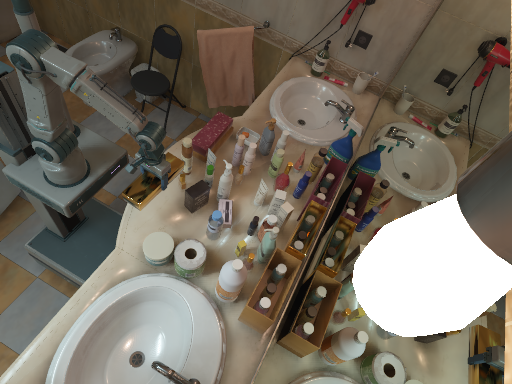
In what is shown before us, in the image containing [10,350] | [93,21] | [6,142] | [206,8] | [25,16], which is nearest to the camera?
[25,16]

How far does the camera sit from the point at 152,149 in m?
0.98

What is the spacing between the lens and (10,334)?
1.73 meters

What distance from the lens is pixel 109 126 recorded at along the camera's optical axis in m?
2.62

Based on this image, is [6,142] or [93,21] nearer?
[6,142]

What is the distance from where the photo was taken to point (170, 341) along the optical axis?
3.783ft

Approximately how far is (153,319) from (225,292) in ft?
1.02

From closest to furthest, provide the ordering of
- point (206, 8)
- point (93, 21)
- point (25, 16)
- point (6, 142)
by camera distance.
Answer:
point (25, 16), point (6, 142), point (206, 8), point (93, 21)

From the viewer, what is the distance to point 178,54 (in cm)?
237.2

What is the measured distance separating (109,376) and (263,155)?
1056 millimetres

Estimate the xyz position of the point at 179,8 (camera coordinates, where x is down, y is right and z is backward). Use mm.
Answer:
(-1252, -522, -2269)

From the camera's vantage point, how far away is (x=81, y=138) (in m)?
1.41

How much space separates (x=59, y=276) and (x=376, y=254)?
2170 millimetres

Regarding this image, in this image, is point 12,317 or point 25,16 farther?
point 12,317

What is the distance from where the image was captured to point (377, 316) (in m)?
0.12

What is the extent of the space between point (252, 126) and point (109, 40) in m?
1.68

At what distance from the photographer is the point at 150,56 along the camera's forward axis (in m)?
2.46

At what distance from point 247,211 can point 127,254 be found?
0.49m

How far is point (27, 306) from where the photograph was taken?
5.960 feet

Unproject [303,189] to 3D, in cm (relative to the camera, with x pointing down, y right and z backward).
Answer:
(-1.1, 20.3, -142.3)

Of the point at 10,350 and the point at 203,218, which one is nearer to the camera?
the point at 203,218

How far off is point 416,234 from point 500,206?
0.03 metres

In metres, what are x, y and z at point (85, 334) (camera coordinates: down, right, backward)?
(0.435, -0.521, -1.016)
